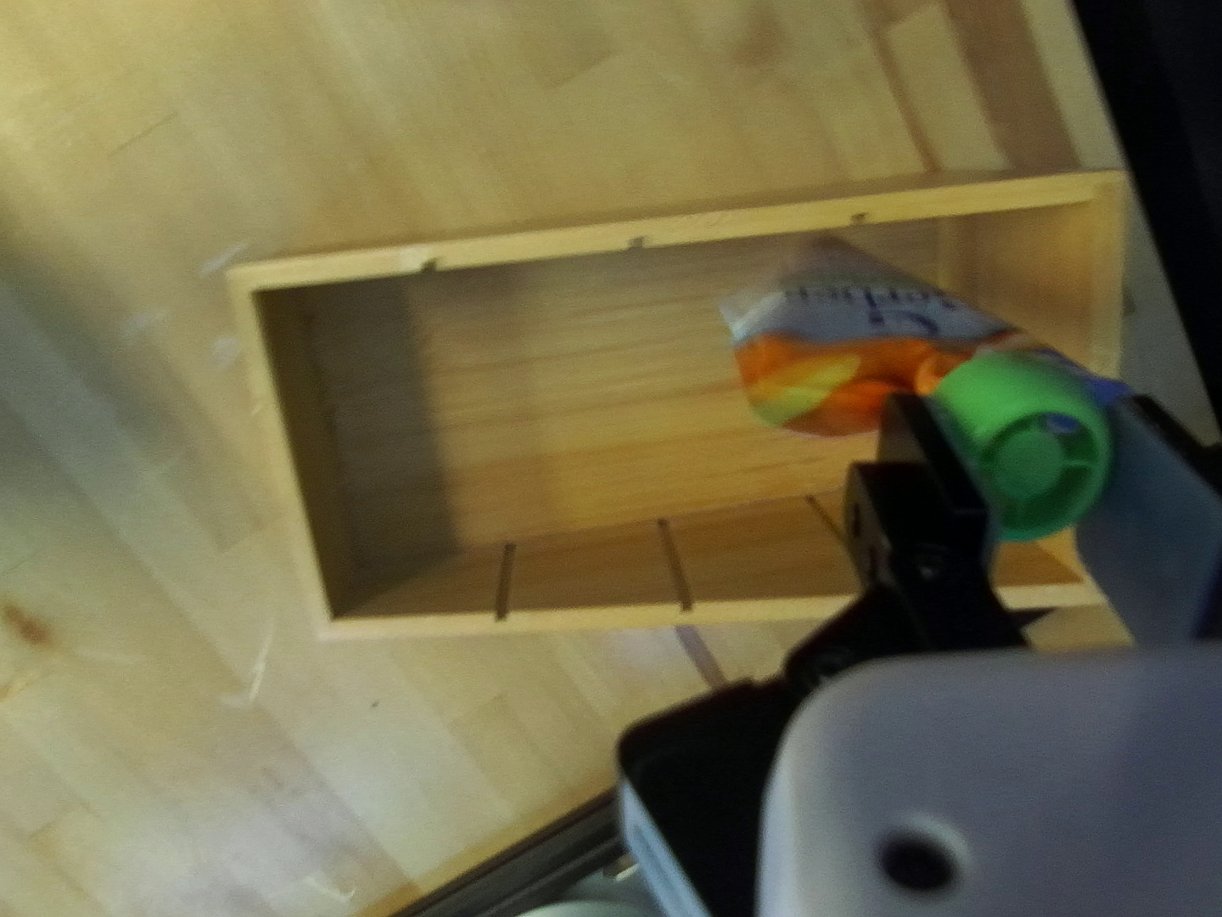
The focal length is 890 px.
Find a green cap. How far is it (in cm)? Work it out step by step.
Position in the image: (1028, 431)
Edges: (989, 352), (1075, 522)
Apparent size = sqrt((1075 - 989)^2 + (522 - 352)^2) = 191 px
True size ≈ 3.3 cm
Depth = focal length * true size / apparent size = 890 * 3.3 / 191 = 15.4 cm
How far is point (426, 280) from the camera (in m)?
0.322
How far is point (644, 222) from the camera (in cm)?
25.2
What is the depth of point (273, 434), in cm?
28.3
